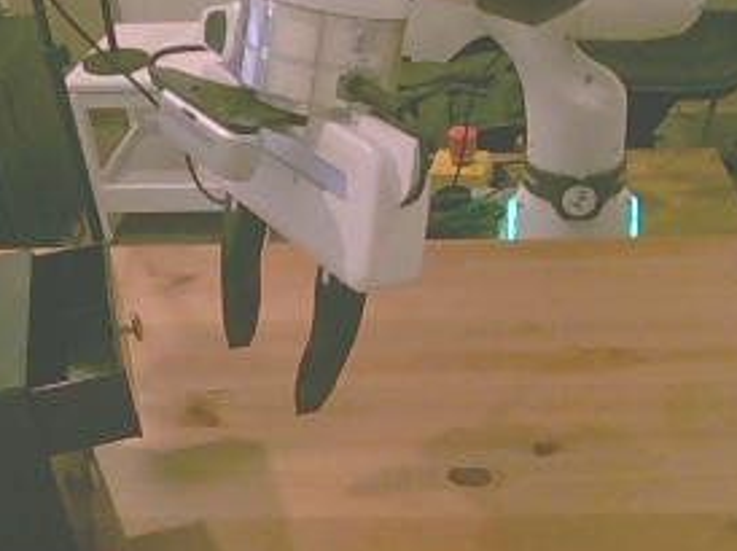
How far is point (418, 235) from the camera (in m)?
0.52
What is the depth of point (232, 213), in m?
0.63
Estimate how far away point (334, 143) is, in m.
0.52
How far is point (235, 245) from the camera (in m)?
0.63
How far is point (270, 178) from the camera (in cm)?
57.5
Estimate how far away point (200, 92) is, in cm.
61.9
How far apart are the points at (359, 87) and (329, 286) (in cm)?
10.4
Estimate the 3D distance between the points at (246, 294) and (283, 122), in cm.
14.1
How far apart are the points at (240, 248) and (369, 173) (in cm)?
15.7
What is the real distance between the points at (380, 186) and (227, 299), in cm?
19.0
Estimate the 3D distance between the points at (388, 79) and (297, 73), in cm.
5.0
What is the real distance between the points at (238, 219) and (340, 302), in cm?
10.7
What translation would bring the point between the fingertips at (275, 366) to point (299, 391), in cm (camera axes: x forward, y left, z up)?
-4.4, -2.0, -1.2
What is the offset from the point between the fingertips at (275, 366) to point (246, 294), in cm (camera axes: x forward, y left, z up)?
1.4, 2.0, 4.4
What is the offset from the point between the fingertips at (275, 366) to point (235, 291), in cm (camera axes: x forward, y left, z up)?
0.8, 2.6, 4.6
